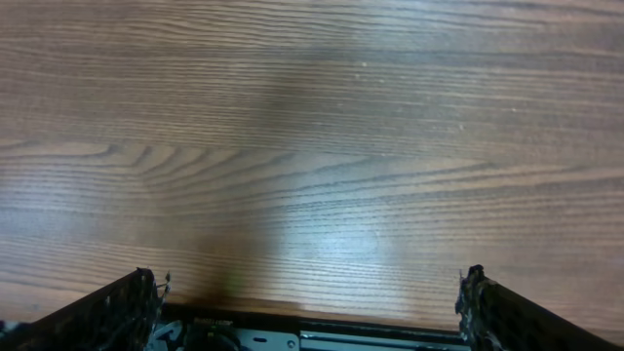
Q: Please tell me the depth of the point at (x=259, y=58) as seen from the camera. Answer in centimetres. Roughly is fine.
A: 27
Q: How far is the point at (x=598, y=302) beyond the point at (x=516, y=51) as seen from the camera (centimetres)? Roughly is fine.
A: 8
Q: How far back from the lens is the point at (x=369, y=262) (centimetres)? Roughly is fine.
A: 33
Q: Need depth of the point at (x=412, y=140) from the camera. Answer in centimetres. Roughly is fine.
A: 28
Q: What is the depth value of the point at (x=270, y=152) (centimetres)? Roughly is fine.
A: 30
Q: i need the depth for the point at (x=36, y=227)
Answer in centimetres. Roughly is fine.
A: 37
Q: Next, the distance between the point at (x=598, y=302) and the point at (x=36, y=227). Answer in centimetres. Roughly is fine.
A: 62
